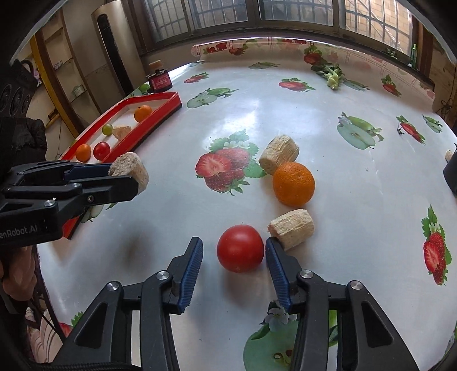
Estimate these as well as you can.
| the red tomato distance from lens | 4 inches. |
